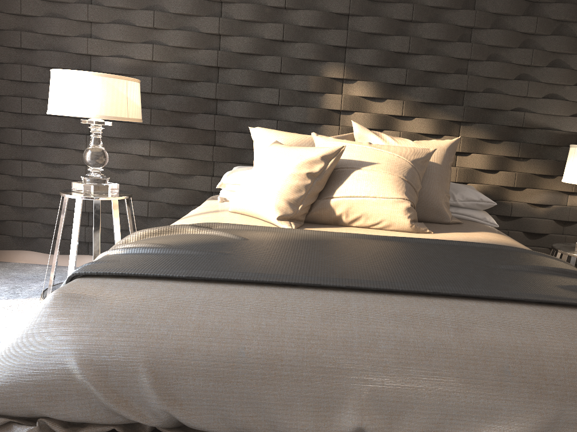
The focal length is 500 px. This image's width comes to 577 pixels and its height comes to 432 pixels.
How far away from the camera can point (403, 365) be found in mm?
1213

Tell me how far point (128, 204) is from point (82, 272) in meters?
1.45

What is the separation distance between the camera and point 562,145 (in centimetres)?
317

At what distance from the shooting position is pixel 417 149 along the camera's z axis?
8.08 feet

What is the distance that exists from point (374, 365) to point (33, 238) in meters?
2.99

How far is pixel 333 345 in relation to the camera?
1243 millimetres

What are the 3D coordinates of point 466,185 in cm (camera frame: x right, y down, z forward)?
(107, -18, 295)

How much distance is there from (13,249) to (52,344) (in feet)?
8.46

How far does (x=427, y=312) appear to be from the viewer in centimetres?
134

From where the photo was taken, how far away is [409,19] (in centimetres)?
310

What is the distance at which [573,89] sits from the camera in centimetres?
311

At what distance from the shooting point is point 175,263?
1550mm

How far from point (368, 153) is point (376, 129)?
91 cm

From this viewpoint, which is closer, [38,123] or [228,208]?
[228,208]

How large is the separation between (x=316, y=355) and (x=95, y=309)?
57 cm

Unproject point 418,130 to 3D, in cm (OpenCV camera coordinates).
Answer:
(85, -56, 322)

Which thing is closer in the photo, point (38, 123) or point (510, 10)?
point (510, 10)

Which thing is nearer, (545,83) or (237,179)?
(237,179)

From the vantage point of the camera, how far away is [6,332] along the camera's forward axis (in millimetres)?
2494

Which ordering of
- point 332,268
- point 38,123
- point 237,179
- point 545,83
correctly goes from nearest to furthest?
1. point 332,268
2. point 237,179
3. point 545,83
4. point 38,123

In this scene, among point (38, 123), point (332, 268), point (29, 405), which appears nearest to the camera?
point (29, 405)

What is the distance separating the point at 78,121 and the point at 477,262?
107 inches

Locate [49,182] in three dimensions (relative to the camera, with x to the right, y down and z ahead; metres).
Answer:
(-1.52, -0.21, 3.42)
